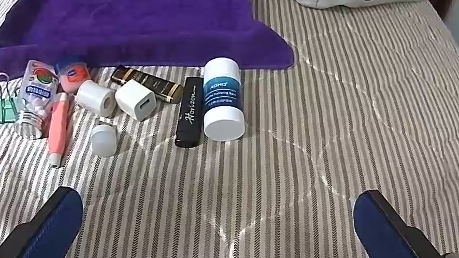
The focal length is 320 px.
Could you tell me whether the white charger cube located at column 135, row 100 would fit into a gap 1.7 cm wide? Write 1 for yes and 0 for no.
0
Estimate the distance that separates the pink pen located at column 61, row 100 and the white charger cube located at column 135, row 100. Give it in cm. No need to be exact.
roughly 9 cm
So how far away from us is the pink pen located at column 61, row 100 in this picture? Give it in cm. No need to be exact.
roughly 31 cm
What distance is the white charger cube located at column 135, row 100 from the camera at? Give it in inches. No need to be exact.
roughly 11 in
